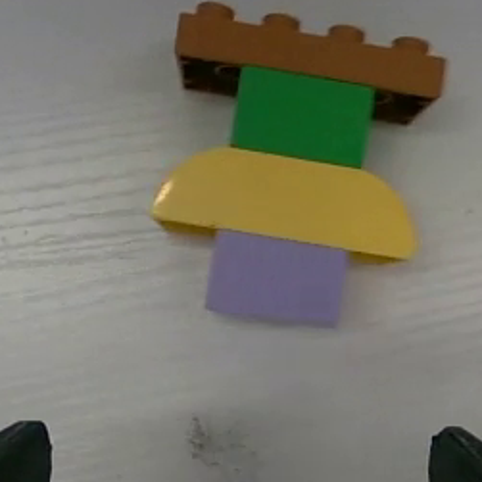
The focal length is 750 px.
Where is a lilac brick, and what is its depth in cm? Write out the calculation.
Position in the image: (262, 277)
Edge pixels: (212, 270), (343, 291)
Apparent size = √((343 − 212)² + (291 − 270)²) = 133 px
Real size ≈ 3.1 cm
Depth = focal length × real size ÷ apparent size = 750 × 3.1 ÷ 133 = 17.5 cm
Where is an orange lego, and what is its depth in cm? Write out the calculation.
Position in the image: (216, 45)
Edge pixels: (177, 41), (442, 85)
Apparent size = √((442 − 177)² + (85 − 41)²) = 269 px
Real size ≈ 6.3 cm
Depth = focal length × real size ÷ apparent size = 750 × 6.3 ÷ 269 = 17.6 cm
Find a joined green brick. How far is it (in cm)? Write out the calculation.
Position in the image: (292, 114)
Edge pixels: (237, 106), (370, 128)
Apparent size = √((370 − 237)² + (128 − 106)²) = 135 px
Real size ≈ 3.1 cm
Depth = focal length × real size ÷ apparent size = 750 × 3.1 ÷ 135 = 17.2 cm
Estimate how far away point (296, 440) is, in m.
0.211
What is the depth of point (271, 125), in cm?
17.4
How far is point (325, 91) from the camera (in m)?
0.174
